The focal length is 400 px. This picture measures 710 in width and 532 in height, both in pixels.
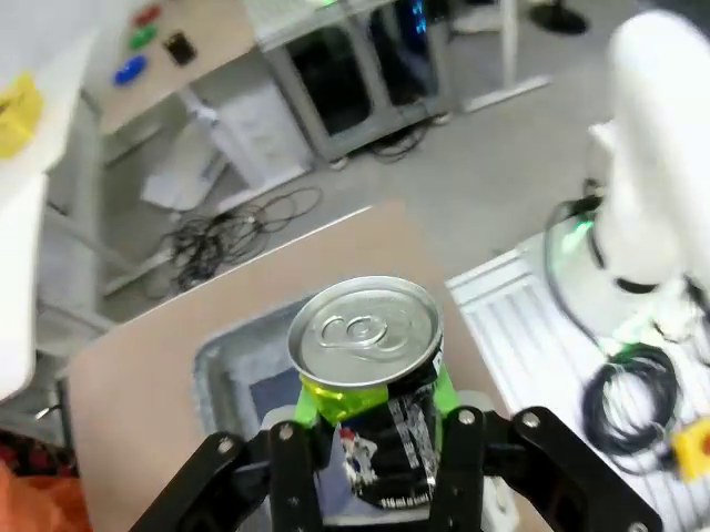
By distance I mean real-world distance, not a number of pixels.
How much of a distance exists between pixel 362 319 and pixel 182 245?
1.822m

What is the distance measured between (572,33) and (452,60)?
73.8cm

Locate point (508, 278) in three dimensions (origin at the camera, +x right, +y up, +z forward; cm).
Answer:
(22.6, -0.9, 56.7)

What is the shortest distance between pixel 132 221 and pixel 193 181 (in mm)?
453

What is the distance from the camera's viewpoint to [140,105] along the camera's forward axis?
3.563ft

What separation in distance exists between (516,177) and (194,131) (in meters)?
1.641

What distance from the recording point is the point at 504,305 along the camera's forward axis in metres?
0.554

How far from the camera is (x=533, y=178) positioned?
140.8cm

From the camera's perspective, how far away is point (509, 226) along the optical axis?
1.355m

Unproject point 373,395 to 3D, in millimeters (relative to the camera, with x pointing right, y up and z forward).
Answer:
(5, -35, 112)

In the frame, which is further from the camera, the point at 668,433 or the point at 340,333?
the point at 668,433

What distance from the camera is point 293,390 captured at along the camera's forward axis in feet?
1.415

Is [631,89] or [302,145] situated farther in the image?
[302,145]

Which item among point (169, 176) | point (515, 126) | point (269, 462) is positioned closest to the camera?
point (269, 462)

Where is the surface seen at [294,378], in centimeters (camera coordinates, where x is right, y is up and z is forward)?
(-6.8, -11.9, 43.6)

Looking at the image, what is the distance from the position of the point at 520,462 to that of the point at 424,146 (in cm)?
162.4

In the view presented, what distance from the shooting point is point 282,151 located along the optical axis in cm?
163.1

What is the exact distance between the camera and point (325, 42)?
123.1cm

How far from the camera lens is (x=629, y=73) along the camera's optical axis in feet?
0.794

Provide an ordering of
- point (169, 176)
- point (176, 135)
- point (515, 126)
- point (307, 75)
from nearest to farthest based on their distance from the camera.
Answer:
point (307, 75) < point (515, 126) < point (169, 176) < point (176, 135)

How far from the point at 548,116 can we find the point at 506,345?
4.549 feet

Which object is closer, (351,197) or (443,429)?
(443,429)

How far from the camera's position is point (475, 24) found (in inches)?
71.95
